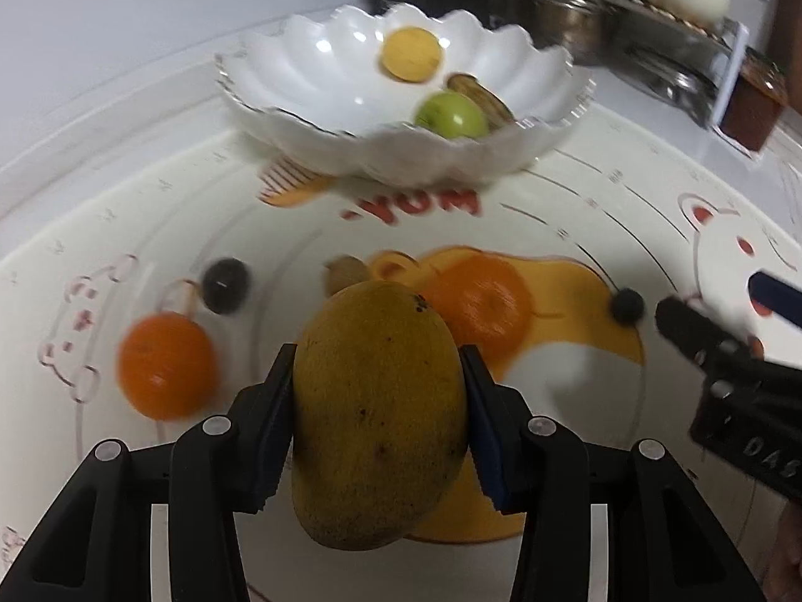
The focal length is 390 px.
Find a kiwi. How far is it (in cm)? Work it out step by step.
Location: (345, 272)
Edge pixels: (323, 281), (364, 263)
Size in pixels = sqrt((364 - 323)**2 + (281 - 263)**2) = 45 px
True size ~ 2.1 cm
Distance from the camera = focal length * true size / size in pixels = 390 * 2.1 / 45 = 18.2 cm
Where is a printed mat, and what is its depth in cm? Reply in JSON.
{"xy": [571, 218], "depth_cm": 23.2}
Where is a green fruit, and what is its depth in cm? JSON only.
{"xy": [450, 115], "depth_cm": 22.0}
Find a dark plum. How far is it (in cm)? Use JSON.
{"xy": [224, 283], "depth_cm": 17.1}
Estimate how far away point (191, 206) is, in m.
0.24
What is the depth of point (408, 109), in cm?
31.3
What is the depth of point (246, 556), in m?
0.11
